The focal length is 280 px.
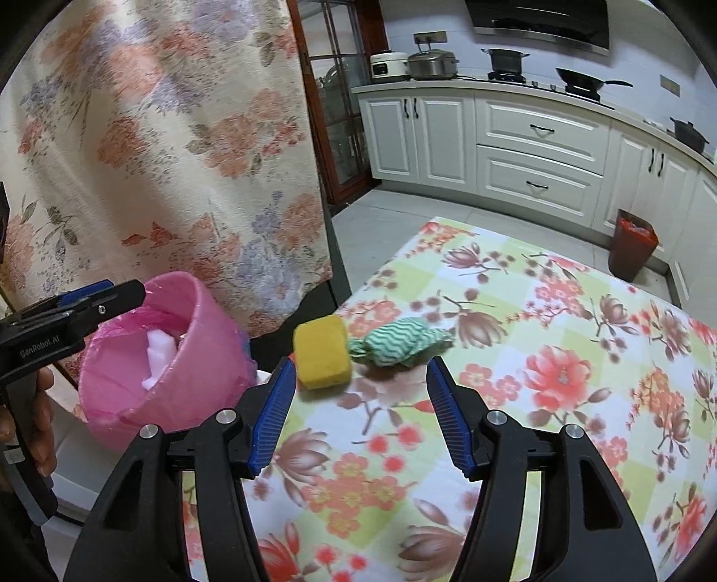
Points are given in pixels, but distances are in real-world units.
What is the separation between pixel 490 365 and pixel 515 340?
4.1 centimetres

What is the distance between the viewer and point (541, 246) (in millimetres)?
1213

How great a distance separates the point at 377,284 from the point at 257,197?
290mm

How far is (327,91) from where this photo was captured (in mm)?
1539

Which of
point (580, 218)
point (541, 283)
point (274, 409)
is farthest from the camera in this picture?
point (580, 218)

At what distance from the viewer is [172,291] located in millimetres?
337

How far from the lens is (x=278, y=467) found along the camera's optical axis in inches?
7.87

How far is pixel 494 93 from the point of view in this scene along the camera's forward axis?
0.989 m

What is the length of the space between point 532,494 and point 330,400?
19.8 centimetres

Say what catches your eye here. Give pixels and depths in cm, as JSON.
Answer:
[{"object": "table", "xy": [560, 314], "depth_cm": 25.1}]

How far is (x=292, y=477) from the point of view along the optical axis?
192 mm

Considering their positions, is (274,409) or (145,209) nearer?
(274,409)

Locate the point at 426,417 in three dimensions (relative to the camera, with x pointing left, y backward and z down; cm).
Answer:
(-5.6, -21.3, 10.3)

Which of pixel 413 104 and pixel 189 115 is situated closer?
pixel 189 115

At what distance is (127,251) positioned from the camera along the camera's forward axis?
306 mm

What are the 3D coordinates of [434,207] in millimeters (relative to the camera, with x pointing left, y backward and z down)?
(-465, -1631, -552)

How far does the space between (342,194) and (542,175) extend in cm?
132.9

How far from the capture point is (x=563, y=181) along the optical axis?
41.65 inches
